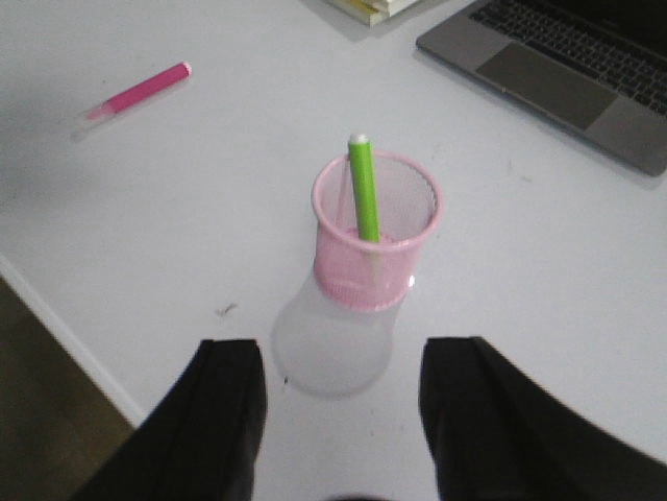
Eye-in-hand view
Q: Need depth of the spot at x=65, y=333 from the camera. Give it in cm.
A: 38.6 cm
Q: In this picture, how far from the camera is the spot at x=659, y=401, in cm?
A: 38.2 cm
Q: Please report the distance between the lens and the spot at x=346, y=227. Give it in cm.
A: 41.5 cm
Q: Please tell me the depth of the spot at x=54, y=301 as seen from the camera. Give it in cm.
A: 40.0 cm
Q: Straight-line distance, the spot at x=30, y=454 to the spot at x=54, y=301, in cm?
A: 88.8 cm
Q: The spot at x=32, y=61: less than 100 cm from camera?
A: yes
